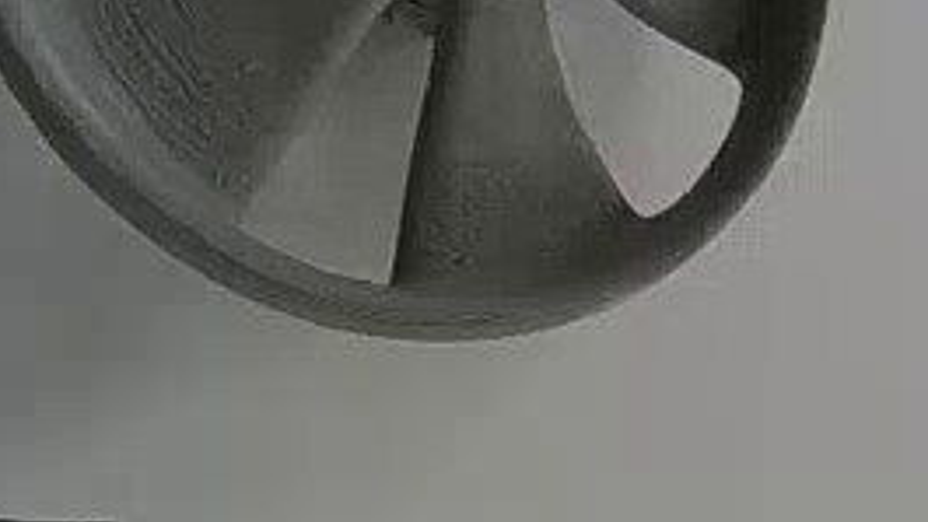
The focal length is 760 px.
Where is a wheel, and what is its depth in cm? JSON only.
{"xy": [169, 40], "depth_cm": 22.2}
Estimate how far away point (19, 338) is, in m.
0.299
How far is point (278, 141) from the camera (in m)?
0.231
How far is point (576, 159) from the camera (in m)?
0.256
